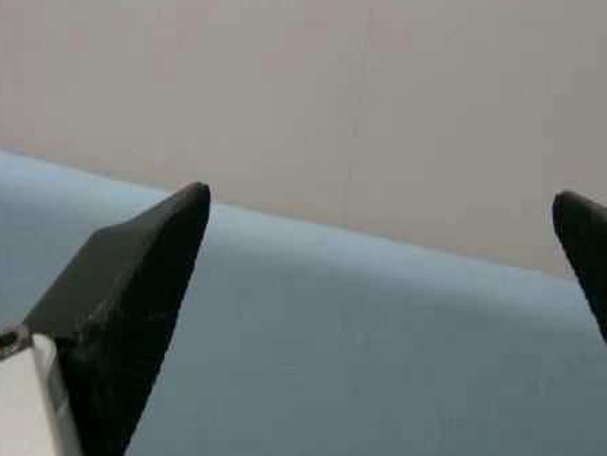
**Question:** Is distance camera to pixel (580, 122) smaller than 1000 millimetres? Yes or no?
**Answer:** Yes.

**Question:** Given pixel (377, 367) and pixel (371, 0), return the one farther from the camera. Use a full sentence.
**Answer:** When pixel (377, 367) and pixel (371, 0) are compared by camera distance, the farther is pixel (371, 0).

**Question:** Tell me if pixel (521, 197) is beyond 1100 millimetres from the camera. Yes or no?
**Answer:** No.

